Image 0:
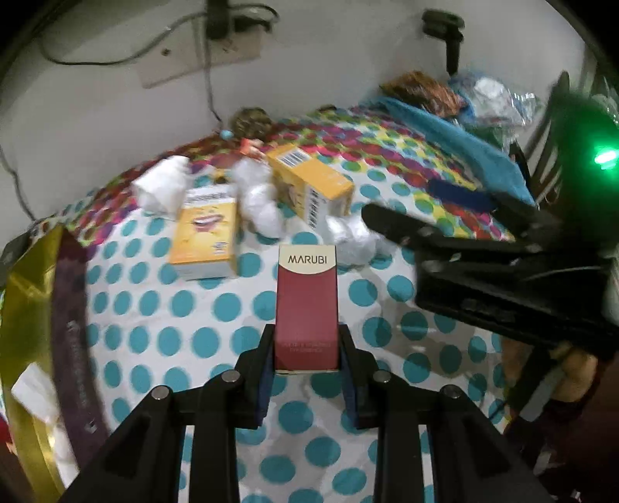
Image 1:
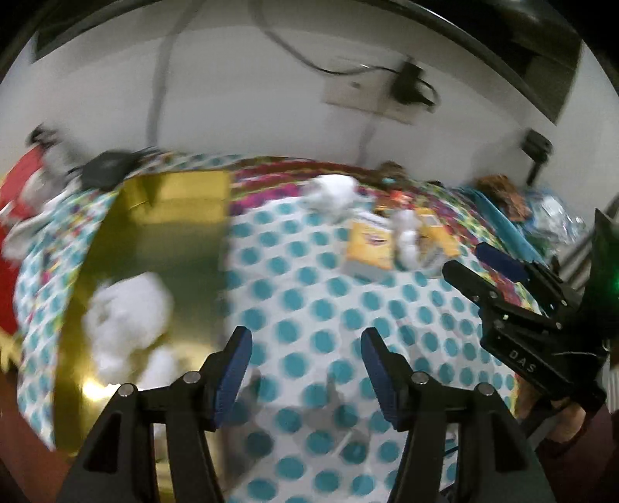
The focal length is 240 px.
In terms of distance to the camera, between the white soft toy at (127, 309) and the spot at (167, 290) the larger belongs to the spot at (167, 290).
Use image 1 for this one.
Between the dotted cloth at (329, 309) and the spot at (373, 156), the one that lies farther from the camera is the spot at (373, 156).
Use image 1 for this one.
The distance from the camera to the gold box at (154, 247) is 0.241 m.
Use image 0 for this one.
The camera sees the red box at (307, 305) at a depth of 0.106 m.
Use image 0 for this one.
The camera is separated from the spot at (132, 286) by 0.183 m.
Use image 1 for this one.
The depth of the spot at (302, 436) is 0.165 m.
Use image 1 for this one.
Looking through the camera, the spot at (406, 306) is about 0.260 m away.
